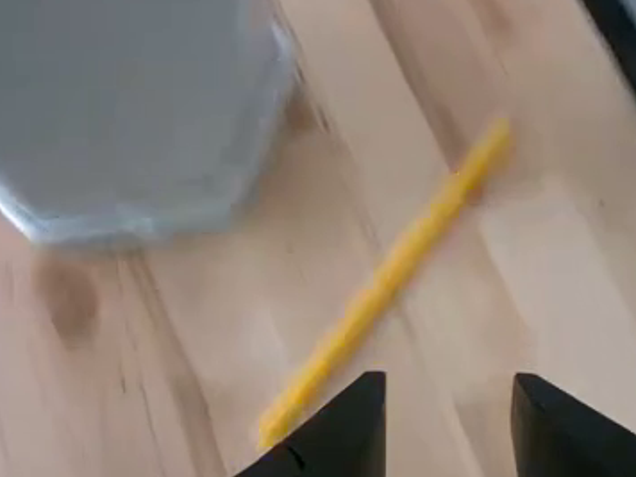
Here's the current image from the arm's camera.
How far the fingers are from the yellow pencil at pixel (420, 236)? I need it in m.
0.130 metres
